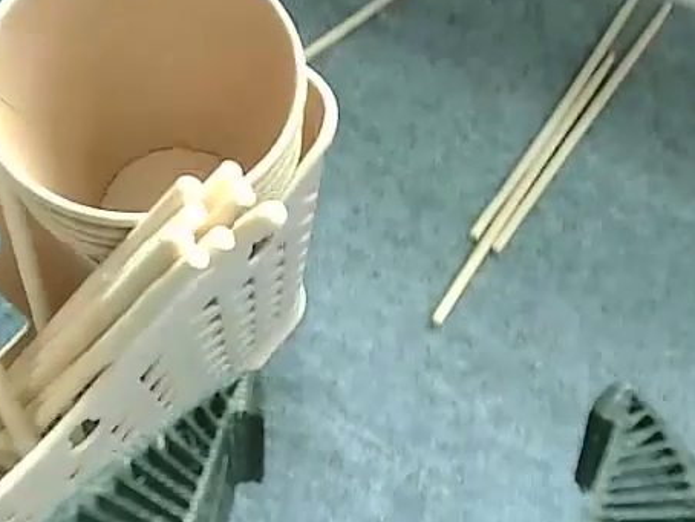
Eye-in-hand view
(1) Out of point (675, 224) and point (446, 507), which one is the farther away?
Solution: point (675, 224)
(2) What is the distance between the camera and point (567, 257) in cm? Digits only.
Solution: 37.3
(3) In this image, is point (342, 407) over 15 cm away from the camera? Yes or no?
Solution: yes
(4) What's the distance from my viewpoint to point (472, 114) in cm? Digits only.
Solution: 40.3
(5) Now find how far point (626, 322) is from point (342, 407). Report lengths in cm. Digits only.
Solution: 15.0
